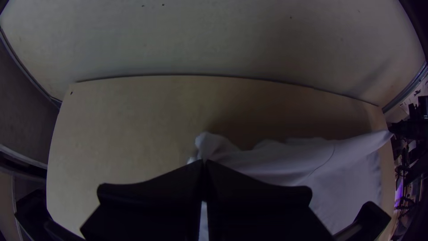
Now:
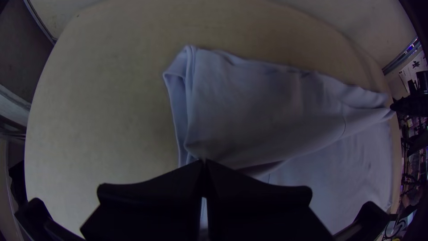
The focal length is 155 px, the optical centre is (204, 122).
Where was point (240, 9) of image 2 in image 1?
[243, 108]
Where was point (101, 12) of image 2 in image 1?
[97, 95]
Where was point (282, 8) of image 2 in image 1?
[288, 86]
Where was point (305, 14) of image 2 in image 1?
[311, 87]
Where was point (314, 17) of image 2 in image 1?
[320, 88]
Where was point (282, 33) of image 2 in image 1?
[282, 137]
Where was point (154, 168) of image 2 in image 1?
out of view
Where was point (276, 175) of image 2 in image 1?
out of view
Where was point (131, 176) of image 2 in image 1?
out of view
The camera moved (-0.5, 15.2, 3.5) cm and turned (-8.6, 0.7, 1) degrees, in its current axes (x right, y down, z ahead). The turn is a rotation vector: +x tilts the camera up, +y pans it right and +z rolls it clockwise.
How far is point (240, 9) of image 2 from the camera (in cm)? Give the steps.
Same point in image 1: (243, 108)
Lens distortion: too large to triangulate
Depth by eye ≈ 23.6 cm
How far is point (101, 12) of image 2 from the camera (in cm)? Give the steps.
Same point in image 1: (97, 95)
Lens distortion: too large to triangulate
Depth by eye ≈ 21.9 cm
